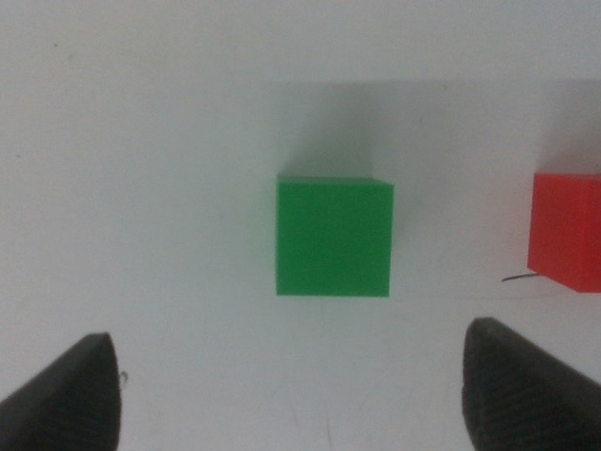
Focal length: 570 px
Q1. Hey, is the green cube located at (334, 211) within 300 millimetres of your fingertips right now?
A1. yes

